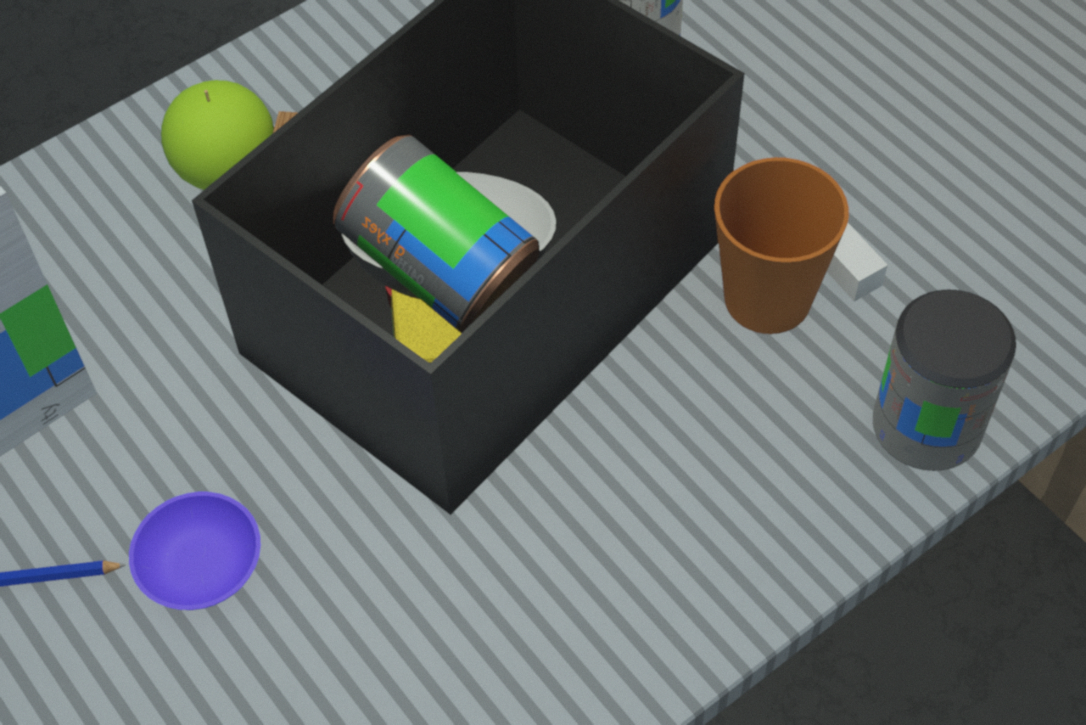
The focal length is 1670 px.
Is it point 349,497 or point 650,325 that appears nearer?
point 349,497

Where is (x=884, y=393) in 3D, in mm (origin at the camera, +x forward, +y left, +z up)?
(1080, -221, -20)

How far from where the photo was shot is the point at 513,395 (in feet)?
3.503

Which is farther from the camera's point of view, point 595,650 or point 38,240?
point 38,240

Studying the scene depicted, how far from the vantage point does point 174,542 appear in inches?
42.65

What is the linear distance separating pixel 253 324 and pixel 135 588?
7.37 inches

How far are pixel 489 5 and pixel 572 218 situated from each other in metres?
0.166

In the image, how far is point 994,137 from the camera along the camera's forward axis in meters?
1.264

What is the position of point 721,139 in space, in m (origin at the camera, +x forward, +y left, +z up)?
(1.108, -0.118, 0.148)

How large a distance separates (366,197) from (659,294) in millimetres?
265

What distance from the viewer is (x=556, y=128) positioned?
4.158 feet

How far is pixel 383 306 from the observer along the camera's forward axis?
1.186 m

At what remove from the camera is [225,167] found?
120.1 centimetres

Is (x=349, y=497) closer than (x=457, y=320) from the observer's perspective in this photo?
No

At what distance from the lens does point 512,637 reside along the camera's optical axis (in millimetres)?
1047

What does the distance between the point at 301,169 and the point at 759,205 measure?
31.4 centimetres

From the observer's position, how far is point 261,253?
1007 millimetres

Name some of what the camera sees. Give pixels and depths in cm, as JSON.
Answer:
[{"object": "can", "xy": [433, 231], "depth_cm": 98.8}]
